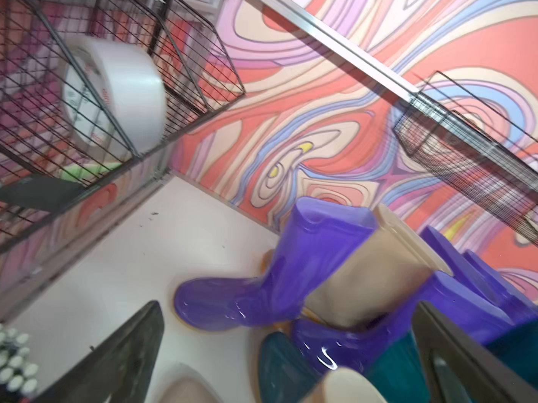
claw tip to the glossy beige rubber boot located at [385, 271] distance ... 423 mm
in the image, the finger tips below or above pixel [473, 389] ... above
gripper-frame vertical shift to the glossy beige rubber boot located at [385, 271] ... down: 270 mm
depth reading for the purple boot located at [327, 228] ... 348 mm
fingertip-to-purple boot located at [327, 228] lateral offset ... right: 56 mm
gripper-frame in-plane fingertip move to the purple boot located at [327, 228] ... right: 56 mm, then down: 134 mm
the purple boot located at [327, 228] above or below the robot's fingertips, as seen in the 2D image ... above
